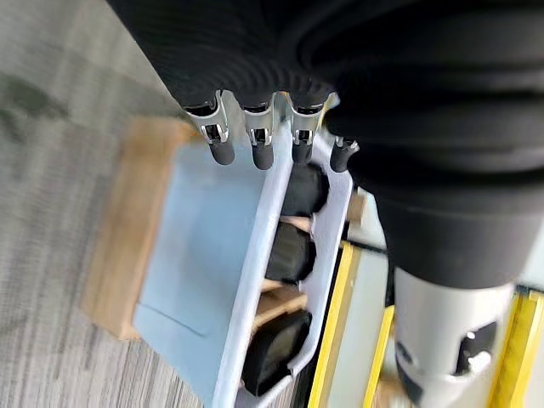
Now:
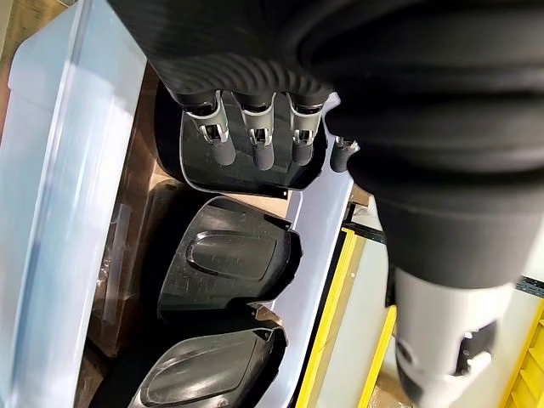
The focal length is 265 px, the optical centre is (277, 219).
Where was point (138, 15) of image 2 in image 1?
on the gripper
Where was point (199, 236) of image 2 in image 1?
hidden
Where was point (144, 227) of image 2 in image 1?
hidden
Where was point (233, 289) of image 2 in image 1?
[274, 280]
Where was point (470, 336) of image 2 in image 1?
on the gripper
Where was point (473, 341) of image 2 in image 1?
on the gripper
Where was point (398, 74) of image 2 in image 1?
on the gripper
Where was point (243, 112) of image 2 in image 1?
on the gripper
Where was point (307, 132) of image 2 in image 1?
on the gripper
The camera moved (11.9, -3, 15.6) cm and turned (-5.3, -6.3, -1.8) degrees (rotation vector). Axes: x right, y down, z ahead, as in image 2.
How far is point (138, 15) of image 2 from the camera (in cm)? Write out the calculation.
Same point in image 1: it moves with the camera, so can't triangulate
Depth ≈ 6.5 cm
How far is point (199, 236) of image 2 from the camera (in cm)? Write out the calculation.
Same point in image 1: hidden, so can't triangulate
Depth ≈ 32.8 cm
